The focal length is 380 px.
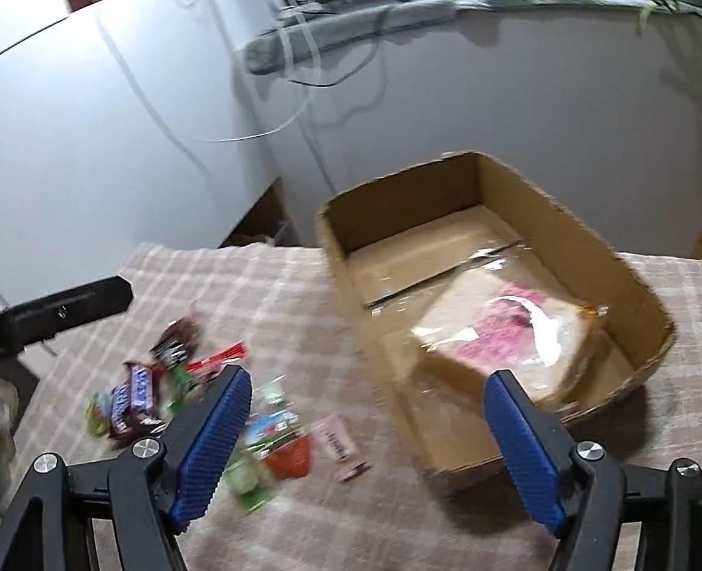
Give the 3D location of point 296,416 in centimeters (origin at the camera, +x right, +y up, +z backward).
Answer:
(-3.9, -9.5, -25.9)

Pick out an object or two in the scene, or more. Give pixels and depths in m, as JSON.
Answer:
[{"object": "open brown cardboard box", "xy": [577, 230], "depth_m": 0.232}]

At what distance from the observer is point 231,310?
1.187ft

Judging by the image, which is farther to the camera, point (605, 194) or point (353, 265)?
point (605, 194)

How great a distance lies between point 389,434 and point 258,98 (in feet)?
2.38

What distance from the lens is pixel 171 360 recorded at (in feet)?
0.99

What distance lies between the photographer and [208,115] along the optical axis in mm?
634

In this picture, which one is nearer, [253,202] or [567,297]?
[567,297]

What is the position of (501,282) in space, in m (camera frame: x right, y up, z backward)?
(0.104, 0.002, -0.247)

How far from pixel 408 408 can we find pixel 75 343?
438mm

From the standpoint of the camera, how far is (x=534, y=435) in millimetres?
78

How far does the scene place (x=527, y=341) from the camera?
0.671 ft

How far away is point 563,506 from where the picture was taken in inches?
2.31

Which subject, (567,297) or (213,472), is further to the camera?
(567,297)

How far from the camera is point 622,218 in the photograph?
1.961 ft

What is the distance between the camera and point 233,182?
72.7cm

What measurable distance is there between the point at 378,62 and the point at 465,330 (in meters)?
0.55

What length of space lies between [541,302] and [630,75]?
0.51 metres
